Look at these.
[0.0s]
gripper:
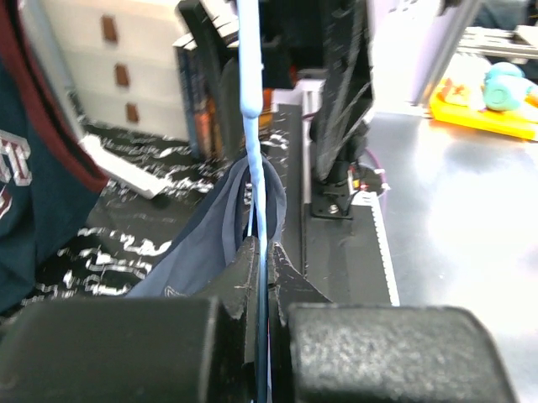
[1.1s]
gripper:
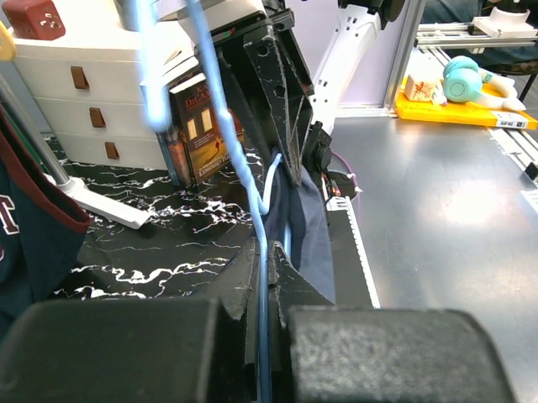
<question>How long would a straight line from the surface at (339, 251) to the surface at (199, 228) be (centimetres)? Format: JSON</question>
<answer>{"value_cm": 24.4}</answer>
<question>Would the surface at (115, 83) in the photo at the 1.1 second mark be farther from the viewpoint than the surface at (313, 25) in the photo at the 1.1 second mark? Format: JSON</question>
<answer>{"value": false}</answer>
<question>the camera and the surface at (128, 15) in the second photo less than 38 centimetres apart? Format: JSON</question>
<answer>{"value": false}</answer>
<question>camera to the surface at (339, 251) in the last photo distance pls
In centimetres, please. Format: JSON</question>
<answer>{"value_cm": 53.3}</answer>
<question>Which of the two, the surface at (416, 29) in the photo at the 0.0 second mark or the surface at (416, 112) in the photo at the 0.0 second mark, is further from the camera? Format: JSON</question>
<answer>{"value": "surface at (416, 112) in the photo at the 0.0 second mark"}</answer>
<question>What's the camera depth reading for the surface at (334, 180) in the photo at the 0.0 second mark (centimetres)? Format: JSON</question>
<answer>{"value_cm": 56.6}</answer>
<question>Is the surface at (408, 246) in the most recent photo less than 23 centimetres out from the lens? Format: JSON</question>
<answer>{"value": false}</answer>
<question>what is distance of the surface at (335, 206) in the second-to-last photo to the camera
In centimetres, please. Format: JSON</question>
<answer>{"value_cm": 54.8}</answer>
